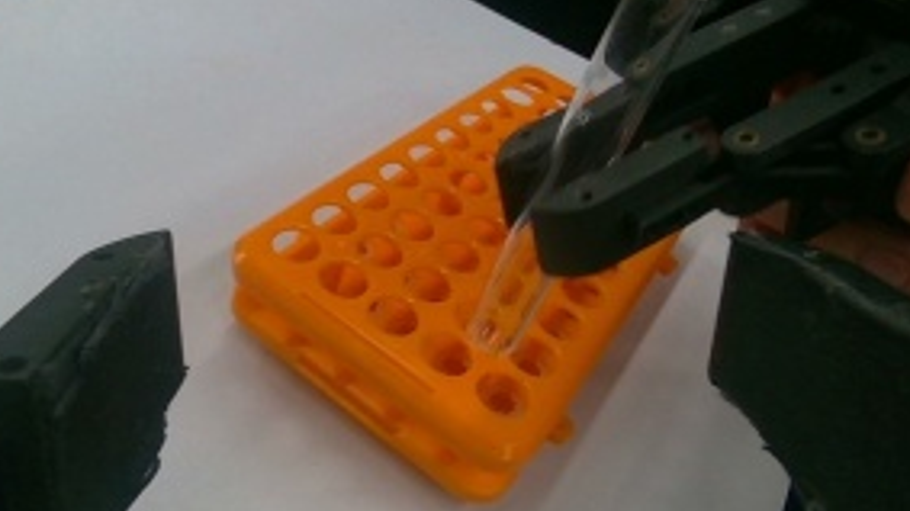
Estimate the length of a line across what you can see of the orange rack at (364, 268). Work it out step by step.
Actual size ≈ 14.0 cm
Edges: (372, 155), (566, 440)
Size in pixels = √((566 - 372)² + (440 - 155)²) = 345 px
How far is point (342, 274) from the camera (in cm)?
25.6
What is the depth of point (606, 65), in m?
0.140
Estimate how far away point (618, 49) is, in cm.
13.6
